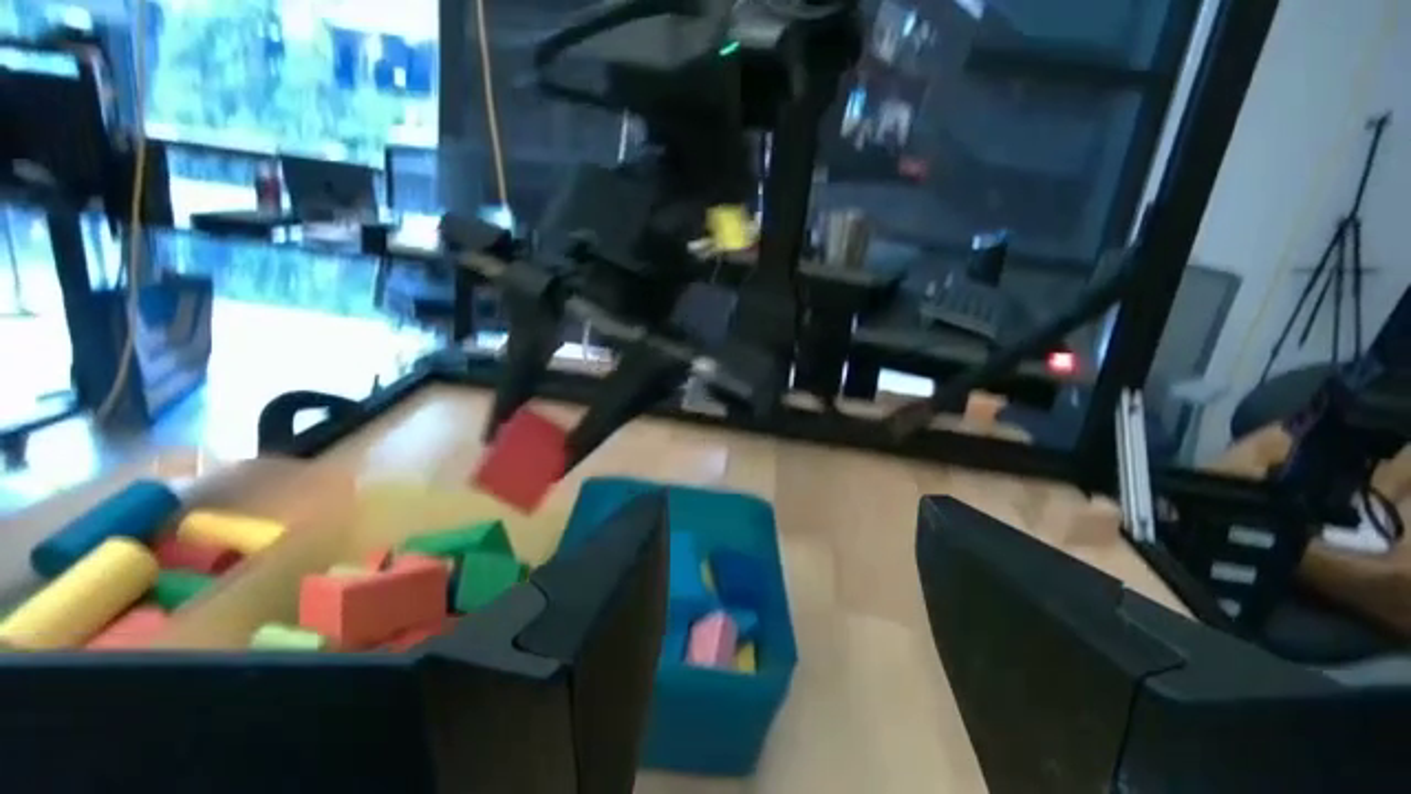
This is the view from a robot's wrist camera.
Query: Exceeds 1 centimetre in width: the red block seen at (516, 475)? True or false?
Result: true
Query: Need depth of the red block seen at (516, 475) from the camera. Give it in cm. Answer in a sentence.
Result: The camera is separated from the red block seen at (516, 475) by 32 centimetres.
